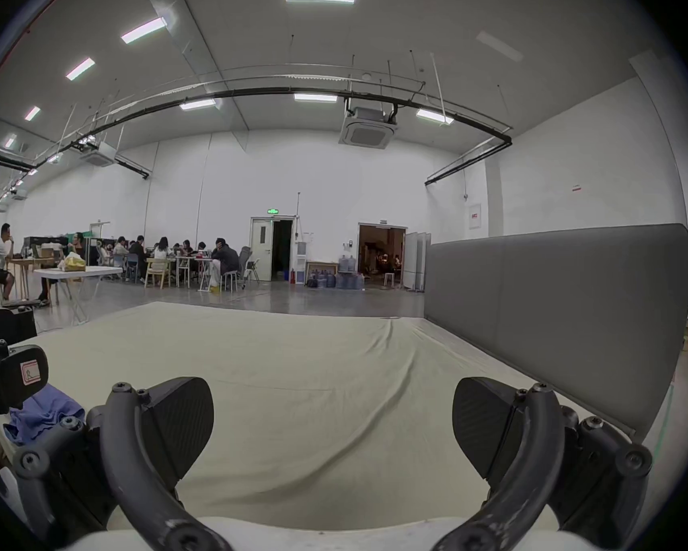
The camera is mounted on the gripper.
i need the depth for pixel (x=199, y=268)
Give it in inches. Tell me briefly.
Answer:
The estimated depth of pixel (x=199, y=268) from the camera is 194.2 inches.
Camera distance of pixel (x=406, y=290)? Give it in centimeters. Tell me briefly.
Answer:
The range from the camera to pixel (x=406, y=290) is 680.5 centimeters.
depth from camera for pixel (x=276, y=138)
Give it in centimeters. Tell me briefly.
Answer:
Looking through the camera, pixel (x=276, y=138) is about 643.7 centimeters away.
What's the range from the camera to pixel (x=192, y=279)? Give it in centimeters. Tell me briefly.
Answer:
Pixel (x=192, y=279) lies at roughly 499.4 centimeters from the camera.
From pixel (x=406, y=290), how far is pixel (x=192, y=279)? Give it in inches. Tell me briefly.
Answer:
From pixel (x=406, y=290) to pixel (x=192, y=279) it is 238.1 inches.
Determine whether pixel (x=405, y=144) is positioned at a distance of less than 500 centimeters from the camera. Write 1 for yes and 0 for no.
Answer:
0
